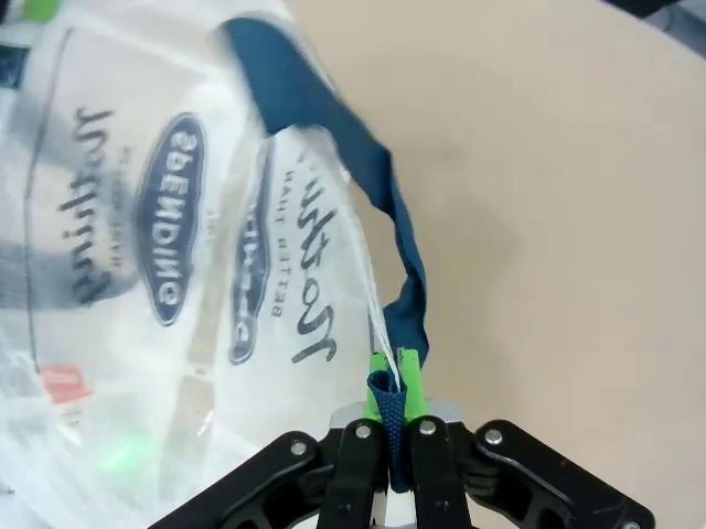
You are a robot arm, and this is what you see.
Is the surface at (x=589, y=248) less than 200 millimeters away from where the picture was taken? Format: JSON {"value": false}
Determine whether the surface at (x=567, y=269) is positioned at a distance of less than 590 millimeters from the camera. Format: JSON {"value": true}
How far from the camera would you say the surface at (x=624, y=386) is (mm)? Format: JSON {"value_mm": 351}
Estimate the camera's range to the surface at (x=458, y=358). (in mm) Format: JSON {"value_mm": 372}
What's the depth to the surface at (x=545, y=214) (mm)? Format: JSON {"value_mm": 336}
